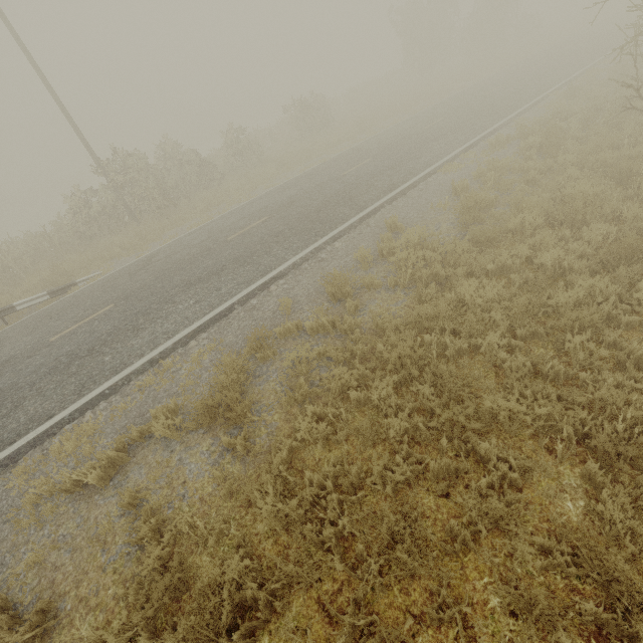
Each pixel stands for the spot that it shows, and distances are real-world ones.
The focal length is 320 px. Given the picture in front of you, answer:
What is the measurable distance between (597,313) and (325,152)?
1817cm

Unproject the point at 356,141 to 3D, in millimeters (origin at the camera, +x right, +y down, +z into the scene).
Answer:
(2072, -10781, 19219)

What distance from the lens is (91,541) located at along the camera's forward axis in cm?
420

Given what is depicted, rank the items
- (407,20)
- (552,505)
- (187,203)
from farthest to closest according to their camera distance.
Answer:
(407,20) → (187,203) → (552,505)

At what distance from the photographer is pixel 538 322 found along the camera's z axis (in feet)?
17.3

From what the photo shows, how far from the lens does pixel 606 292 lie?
494 cm

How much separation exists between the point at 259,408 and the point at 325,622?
2.80 m

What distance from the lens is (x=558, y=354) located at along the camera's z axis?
15.5 feet

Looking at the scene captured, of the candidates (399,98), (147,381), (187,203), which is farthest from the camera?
(399,98)

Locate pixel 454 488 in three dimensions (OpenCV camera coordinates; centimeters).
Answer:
(154, 194, 373)

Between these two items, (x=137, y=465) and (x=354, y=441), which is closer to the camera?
(x=354, y=441)

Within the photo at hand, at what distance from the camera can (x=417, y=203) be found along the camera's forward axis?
9.83m

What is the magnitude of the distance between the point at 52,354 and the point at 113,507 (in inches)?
218

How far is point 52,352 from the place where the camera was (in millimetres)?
8188

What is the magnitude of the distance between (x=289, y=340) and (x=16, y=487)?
201 inches

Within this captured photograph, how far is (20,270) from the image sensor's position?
15.5 metres

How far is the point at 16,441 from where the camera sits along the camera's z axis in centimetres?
601

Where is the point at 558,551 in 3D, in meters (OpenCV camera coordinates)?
(2.20, 2.14, 2.99)

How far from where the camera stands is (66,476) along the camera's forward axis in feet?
15.7

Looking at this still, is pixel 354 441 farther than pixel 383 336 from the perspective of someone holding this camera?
No

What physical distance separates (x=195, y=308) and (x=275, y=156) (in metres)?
17.9

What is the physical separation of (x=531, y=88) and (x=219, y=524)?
74.0ft

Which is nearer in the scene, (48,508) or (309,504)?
(309,504)
